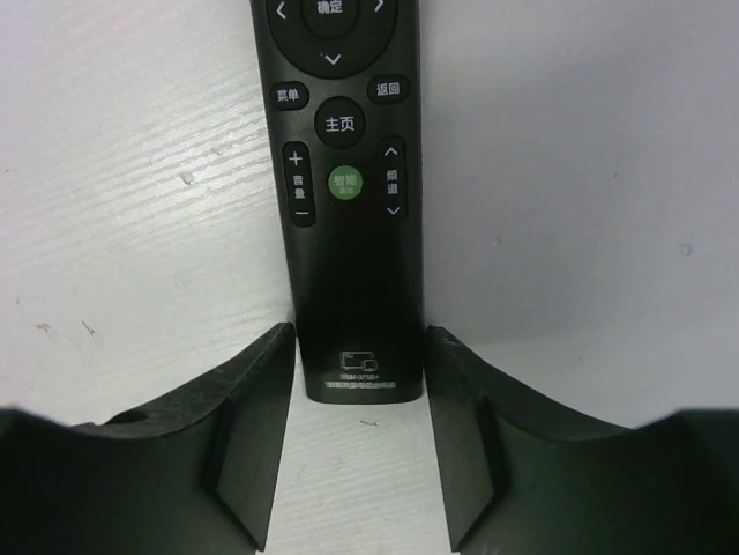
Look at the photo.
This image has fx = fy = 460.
As for pixel (487, 126) and pixel (209, 404), the farther away is pixel (487, 126).
In camera coordinates, pixel (721, 533) has a depth of 31mm.
Pixel (656, 274) lies at roughly 141mm from the camera.
The camera sees pixel (711, 309) at a depth of 145mm.
The depth of pixel (464, 331) is 153mm.
The depth of pixel (644, 26) is 114mm.
